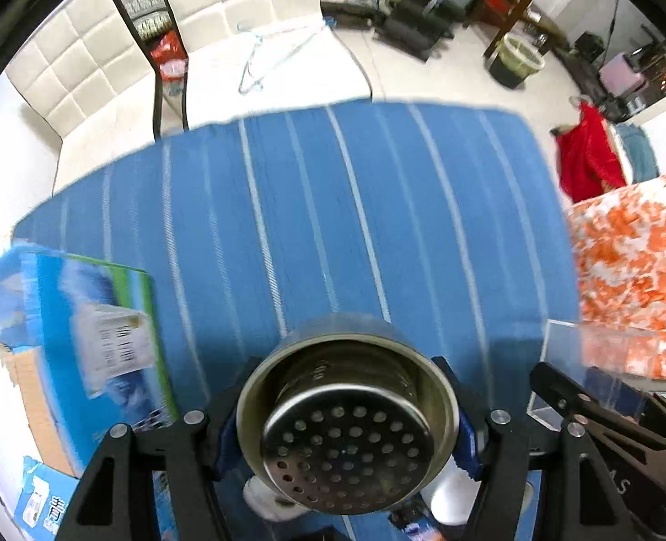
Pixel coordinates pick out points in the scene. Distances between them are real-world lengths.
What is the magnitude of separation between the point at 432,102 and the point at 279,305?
23.0cm

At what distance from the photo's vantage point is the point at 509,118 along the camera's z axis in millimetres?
227

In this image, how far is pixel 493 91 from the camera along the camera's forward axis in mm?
1110

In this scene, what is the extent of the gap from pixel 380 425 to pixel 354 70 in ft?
2.307

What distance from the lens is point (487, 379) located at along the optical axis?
0.655 feet

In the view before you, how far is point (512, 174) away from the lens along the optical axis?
220 millimetres

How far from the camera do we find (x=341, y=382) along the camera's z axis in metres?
0.071

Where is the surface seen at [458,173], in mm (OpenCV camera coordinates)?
(107, -85, 216)

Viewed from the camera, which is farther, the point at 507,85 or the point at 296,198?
the point at 507,85

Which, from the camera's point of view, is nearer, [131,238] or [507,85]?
[131,238]

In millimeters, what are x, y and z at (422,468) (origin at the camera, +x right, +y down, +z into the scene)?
(27, 61, 68)

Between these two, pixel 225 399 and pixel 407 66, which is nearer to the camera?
pixel 225 399

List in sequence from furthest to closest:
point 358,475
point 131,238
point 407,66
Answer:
point 407,66
point 131,238
point 358,475

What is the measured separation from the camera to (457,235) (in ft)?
0.690

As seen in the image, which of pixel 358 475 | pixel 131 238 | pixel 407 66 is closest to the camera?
pixel 358 475

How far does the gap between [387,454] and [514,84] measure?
1798 millimetres

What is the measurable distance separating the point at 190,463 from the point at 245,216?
0.585ft

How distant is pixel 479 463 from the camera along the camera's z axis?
2.23 inches

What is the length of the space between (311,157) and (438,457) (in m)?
0.212

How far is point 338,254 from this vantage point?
0.204 meters

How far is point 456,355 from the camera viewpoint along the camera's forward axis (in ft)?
0.659

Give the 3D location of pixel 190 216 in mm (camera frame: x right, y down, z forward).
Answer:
(-114, -44, 202)

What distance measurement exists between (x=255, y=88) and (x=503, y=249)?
605 mm
